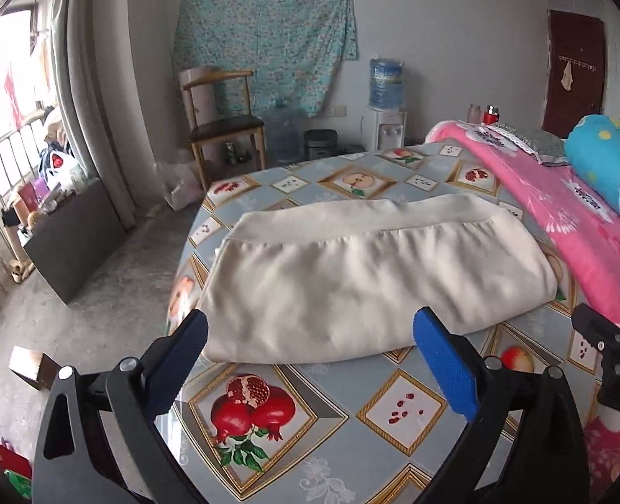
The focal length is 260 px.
From where the camera stands, is the point at [295, 231] or the point at [176, 255] closer? Answer in a sentence.
When the point at [295, 231] and the point at [176, 255] are compared by distance to the camera, the closer is the point at [295, 231].
Estimate how far the point at [176, 255] lies from the point at [108, 168] in the physical scene. A rough figure will do. Answer in a sentence.
The point at [108, 168] and the point at [176, 255] sit about 71 cm from each other.
Depth of the point at [194, 62] from the viewer? A rough figure will do. Answer in a sentence.
The scene depth at the point at [194, 62] is 139 cm.
I'd like the distance from the camera to the point at [396, 186]. A rough figure will do. Answer in a sentence.
The camera sees the point at [396, 186] at a depth of 52 cm.
the point at [291, 93] further from lens than the point at [108, 168]
Answer yes or no.
yes
Please determine how far apart the point at [295, 231] and the point at [225, 92] are. A rough figure will do. Answer in a sentence.
The estimated distance from the point at [225, 92] to the point at [295, 231] is 179 cm.
